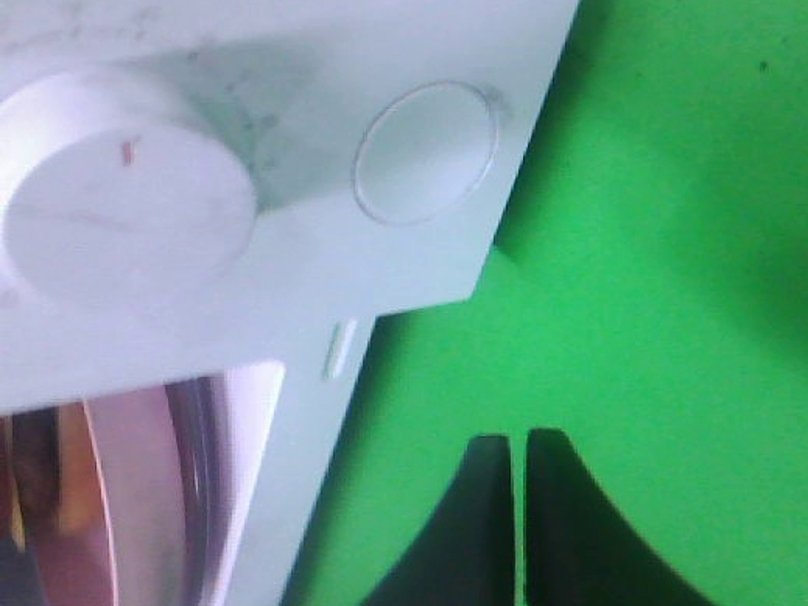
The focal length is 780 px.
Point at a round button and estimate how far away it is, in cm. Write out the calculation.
Position in the image: (427, 151)
Endpoints: (359, 203), (488, 103)
Apparent span = sqrt((488 - 359)^2 + (203 - 103)^2) = 163 px
Real span: about 3.3 cm
Distance from the camera = focal length * real span / apparent span = 780 * 3.3 / 163 = 15.8 cm
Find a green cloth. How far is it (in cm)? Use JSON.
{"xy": [738, 288], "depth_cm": 16.9}
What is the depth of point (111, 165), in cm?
10.7
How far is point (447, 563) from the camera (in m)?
0.081
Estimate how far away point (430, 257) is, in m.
0.181
